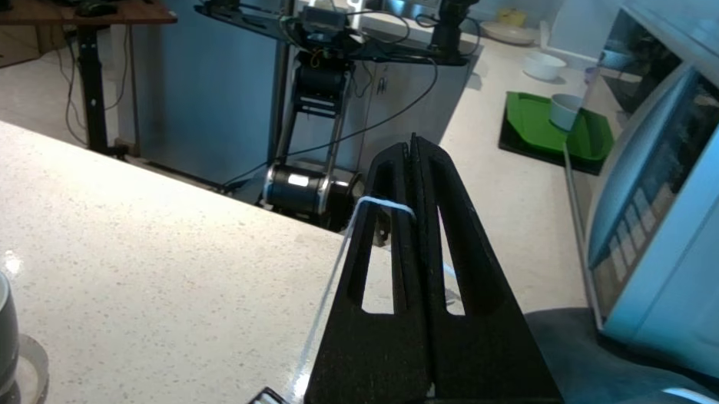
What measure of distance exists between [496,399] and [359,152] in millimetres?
1718

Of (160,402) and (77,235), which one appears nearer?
(160,402)

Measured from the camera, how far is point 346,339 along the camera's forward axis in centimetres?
7.8

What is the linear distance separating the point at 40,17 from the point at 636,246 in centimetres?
140.3

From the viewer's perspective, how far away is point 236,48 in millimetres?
1674

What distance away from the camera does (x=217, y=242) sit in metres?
0.556

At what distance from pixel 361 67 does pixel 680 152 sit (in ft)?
3.785

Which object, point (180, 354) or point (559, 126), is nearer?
point (180, 354)

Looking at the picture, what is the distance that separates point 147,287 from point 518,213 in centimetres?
49.1

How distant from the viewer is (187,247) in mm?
542

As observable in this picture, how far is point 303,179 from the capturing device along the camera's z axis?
133.4cm

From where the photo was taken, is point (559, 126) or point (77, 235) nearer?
point (77, 235)

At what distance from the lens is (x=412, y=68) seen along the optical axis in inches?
59.83

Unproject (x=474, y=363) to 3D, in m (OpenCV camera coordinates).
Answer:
(0.017, 0.023, 0.073)

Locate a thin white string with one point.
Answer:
(394, 205)

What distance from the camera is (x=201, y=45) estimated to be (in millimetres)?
1713

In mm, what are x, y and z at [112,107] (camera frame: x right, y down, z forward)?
(-999, -386, 1990)

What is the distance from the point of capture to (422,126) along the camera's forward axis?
5.365 ft
